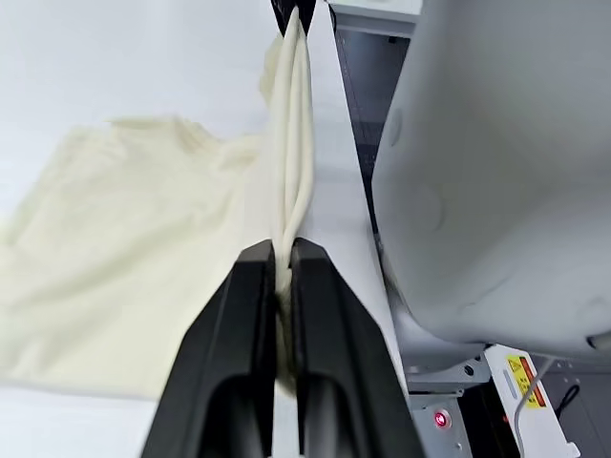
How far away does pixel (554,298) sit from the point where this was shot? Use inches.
4.6

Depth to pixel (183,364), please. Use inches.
2.4

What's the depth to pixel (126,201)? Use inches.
9.8

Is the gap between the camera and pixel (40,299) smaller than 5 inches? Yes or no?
no

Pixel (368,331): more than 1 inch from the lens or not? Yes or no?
yes

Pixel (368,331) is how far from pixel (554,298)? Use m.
0.102

